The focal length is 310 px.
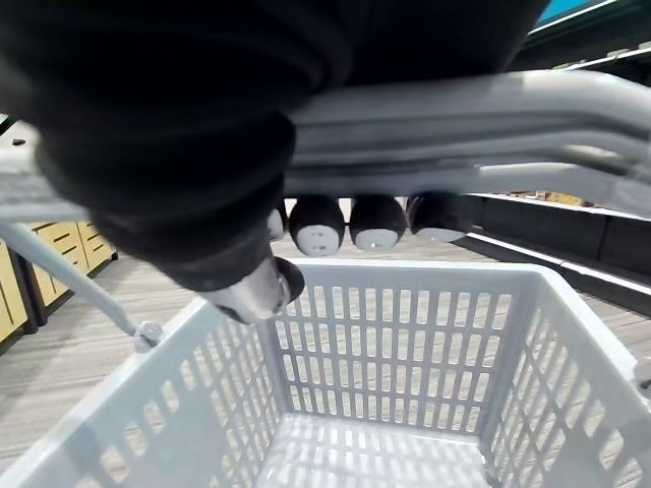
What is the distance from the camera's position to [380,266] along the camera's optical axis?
264 millimetres

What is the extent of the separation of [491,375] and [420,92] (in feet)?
0.932

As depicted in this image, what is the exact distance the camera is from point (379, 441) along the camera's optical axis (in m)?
0.307

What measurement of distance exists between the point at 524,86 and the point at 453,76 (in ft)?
0.043

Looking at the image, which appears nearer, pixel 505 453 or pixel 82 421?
pixel 82 421

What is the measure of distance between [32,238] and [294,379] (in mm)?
266

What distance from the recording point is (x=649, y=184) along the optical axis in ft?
0.200

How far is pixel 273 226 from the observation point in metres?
0.086

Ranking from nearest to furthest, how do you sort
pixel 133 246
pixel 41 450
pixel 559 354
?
1. pixel 133 246
2. pixel 41 450
3. pixel 559 354

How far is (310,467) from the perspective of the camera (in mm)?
291

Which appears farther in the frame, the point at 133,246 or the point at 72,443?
the point at 72,443

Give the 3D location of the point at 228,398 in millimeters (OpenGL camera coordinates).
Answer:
(-73, -116, -251)

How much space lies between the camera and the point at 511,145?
0.063m

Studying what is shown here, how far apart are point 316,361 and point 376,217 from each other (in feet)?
0.919

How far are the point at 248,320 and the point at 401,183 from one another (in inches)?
2.22

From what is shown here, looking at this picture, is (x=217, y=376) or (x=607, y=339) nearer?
(x=607, y=339)

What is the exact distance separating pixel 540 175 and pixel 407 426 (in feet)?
1.033

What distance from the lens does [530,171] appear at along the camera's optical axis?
69 mm

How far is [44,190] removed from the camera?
2.58 inches

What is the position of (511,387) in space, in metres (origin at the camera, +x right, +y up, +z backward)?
(0.163, -0.111, -0.258)

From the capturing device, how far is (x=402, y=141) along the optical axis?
0.066 meters

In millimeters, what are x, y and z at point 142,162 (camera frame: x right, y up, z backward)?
(-27, 15, -48)

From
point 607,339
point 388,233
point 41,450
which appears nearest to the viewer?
point 388,233
